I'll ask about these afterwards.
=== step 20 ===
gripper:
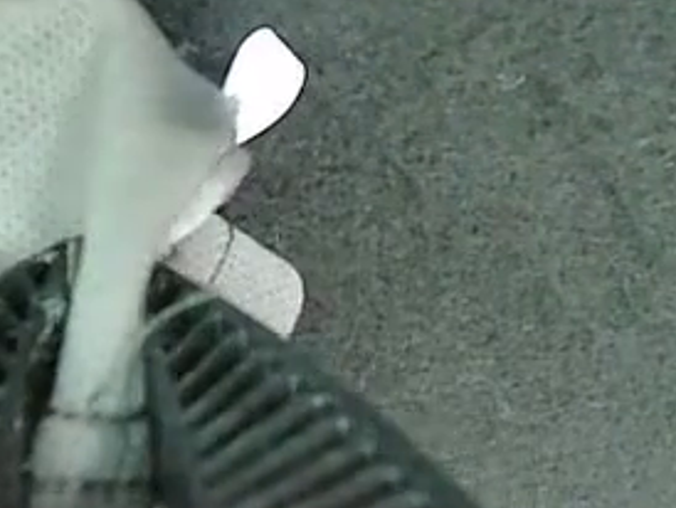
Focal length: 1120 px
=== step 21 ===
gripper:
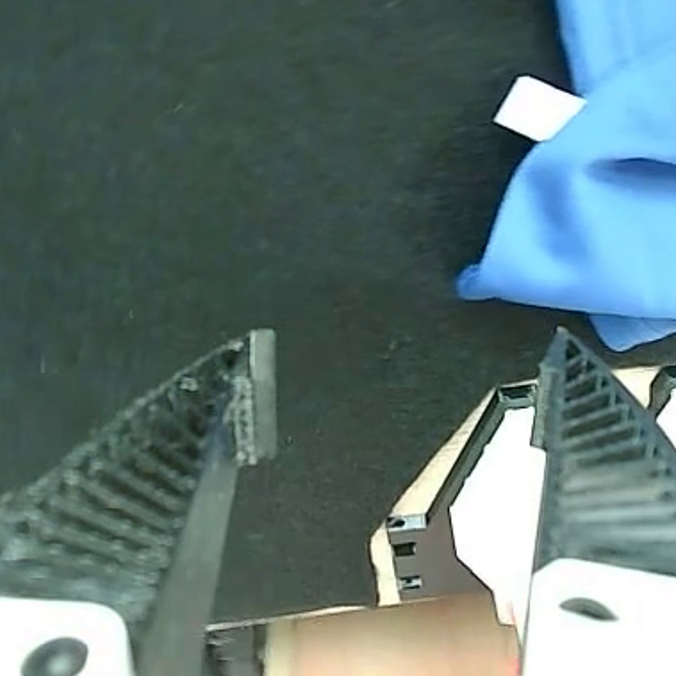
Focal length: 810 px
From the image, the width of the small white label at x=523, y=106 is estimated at 1.9 centimeters.
